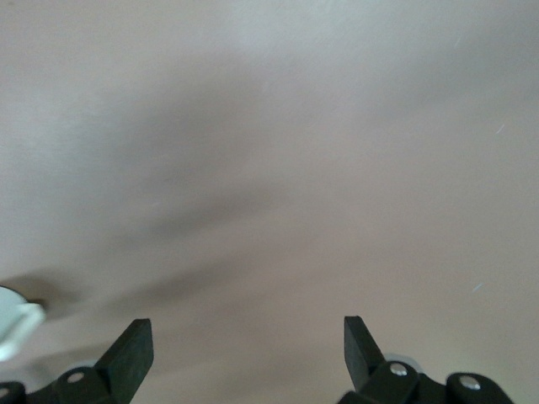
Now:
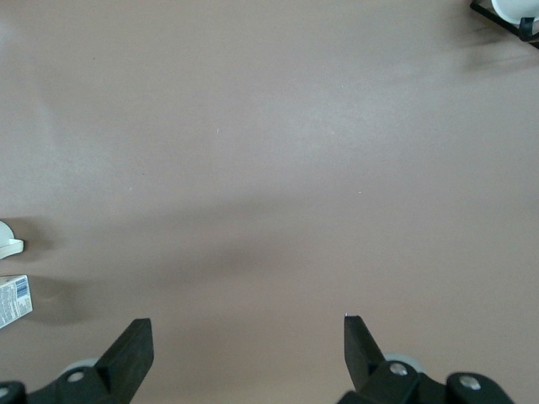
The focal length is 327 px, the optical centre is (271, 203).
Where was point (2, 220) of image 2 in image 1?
[3, 285]
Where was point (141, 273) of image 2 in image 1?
[203, 300]
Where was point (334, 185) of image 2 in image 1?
[458, 130]
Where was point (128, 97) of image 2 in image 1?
[99, 66]
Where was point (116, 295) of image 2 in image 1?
[181, 329]
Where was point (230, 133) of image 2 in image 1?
[284, 87]
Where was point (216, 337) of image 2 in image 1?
[315, 343]
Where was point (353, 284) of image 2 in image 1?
[484, 251]
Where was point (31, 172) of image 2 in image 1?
[4, 216]
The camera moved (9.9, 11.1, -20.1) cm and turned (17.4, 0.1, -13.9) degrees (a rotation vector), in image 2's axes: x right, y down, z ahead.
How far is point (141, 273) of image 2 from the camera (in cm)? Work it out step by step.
Match in image 1: (203, 300)
Lens distortion: small
Corrected for the turn = (203, 300) rotated by (-17.4, -0.1, 13.9) degrees = (155, 398)
Parallax in y = 398 - 273 = 125 px
Pixels from centre = 398 - 203 = 195 px
Depth = (focal length * move down - pixels from centre * move ahead) / parallax = (327 * 11.1 - 195 * (-20.1)) / 125 = (3629.7 - (-3919.5)) / 125 = 7549.2 / 125 = 60.4 cm
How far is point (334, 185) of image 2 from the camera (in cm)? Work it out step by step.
Match in image 1: (458, 130)
Lens distortion: small
Corrected for the turn = (458, 130) rotated by (-17.4, -0.1, 13.9) degrees = (457, 276)
Parallax in x = 457 - 334 = 123 px
Pixels from centre = 457 - 271 = 186 px
Depth = (focal length * move right - pixels from centre * move ahead) / parallax = (327 * 9.9 - 186 * (-20.1)) / 123 = (3237.3 - (-3738.6)) / 123 = 6975.9 / 123 = 56.7 cm
